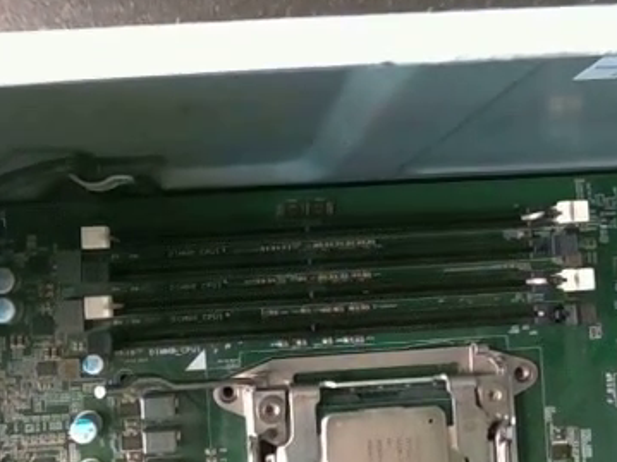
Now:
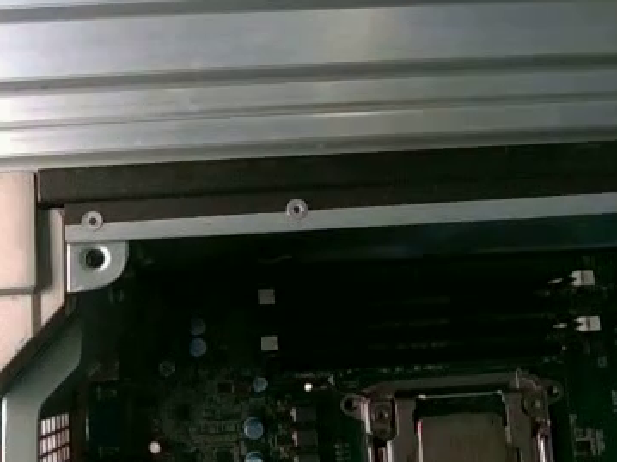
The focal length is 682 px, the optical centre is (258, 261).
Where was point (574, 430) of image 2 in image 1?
[551, 429]
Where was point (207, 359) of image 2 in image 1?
[23, 328]
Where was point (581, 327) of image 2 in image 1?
[567, 283]
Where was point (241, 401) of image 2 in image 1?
[71, 387]
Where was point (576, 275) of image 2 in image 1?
[563, 208]
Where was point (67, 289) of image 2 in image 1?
out of view
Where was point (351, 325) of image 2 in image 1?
[232, 279]
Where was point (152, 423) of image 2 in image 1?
out of view
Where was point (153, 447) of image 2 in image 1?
out of view
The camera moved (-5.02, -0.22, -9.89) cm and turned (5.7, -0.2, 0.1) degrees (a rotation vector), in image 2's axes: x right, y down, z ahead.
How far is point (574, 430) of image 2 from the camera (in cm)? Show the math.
Match in image 1: (551, 429)
Lens distortion: small
With the camera's turn undone = (551, 429) rotated by (-5.7, 0.2, -0.1) degrees = (563, 503)
Shift in y = 503 - 430 = 73 px
Pixels from centre = 503 - 261 = 242 px
Depth = (focal length * move down - pixels from centre * move ahead) / shift = (682 * (-0.22) - 242 * (-9.89)) / 73 = (-150.04 - (-2393.38)) / 73 = 2243.34 / 73 = 30.7 cm
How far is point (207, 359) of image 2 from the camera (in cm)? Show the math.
Match in image 1: (23, 328)
Lens distortion: small
With the camera's turn undone = (23, 328) rotated by (-5.7, 0.2, -0.1) degrees = (22, 398)
Shift in x = 22 - 207 = -185 px
Pixels from centre = 22 - 258 = -236 px
Depth = (focal length * move right - pixels from centre * move ahead) / shift = (682 * (-5.02) - (-236) * (-9.89)) / (-185) = (-3423.64 - 2334.04) / (-185) = -5757.68 / (-185) = 31.1 cm
